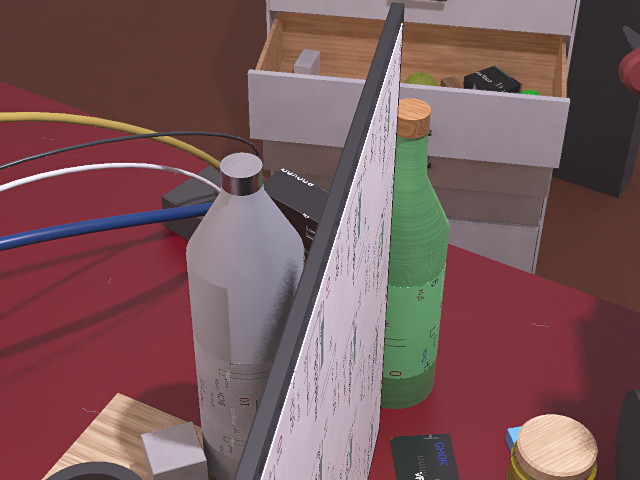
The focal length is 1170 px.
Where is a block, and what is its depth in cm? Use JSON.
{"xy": [174, 454], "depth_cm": 96.8}
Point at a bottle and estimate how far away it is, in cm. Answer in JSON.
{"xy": [413, 266], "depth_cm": 95.6}
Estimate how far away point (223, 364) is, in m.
0.900
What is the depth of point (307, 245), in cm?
103.1
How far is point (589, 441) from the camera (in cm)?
88.4
